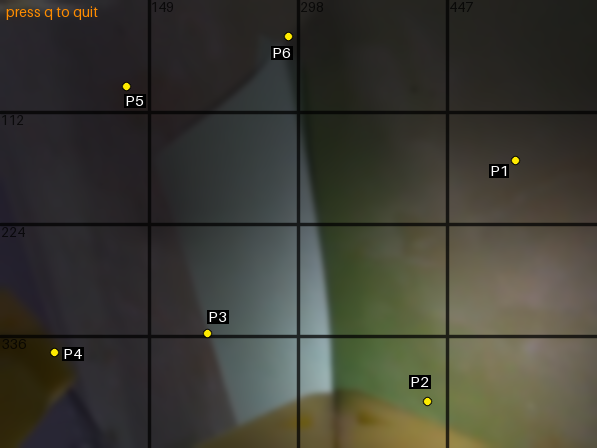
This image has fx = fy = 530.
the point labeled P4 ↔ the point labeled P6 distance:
91mm
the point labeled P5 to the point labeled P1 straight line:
145mm
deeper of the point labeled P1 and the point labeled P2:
the point labeled P2
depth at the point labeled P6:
99mm
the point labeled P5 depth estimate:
178mm
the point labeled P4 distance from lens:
128mm
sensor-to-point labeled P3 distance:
186mm
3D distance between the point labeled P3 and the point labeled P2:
104mm
